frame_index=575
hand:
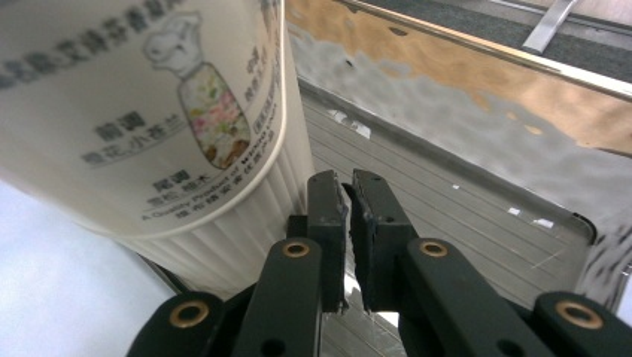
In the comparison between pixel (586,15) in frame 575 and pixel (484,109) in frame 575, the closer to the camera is pixel (484,109) in frame 575.
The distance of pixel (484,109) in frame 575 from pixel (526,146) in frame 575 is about 2.9 centimeters.
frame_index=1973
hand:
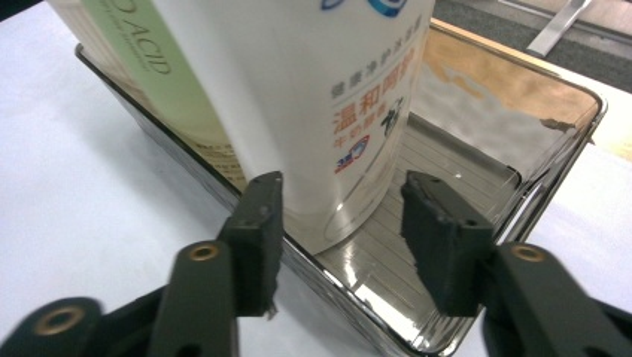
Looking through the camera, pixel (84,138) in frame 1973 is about 26.5 centimeters away.
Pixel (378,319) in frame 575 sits 15.6 centimeters from the camera.
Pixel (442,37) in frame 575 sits 14.9 centimeters from the camera.
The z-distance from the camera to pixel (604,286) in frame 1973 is 18.0 centimeters.
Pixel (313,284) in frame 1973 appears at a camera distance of 17.2 centimeters.
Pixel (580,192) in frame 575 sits 16.1 centimeters from the camera.
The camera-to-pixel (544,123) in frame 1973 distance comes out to 18.4 centimeters.
